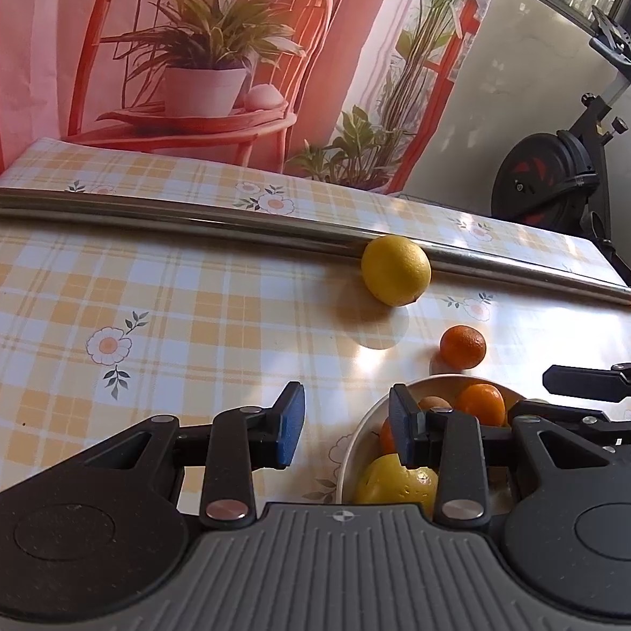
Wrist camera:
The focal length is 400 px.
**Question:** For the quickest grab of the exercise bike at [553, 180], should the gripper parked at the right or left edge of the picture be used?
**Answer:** right

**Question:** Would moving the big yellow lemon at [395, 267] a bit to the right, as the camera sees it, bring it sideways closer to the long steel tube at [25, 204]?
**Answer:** no

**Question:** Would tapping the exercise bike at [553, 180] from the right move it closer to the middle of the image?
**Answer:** yes

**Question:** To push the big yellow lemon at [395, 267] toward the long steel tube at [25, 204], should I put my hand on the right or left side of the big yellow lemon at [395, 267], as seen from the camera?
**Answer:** right

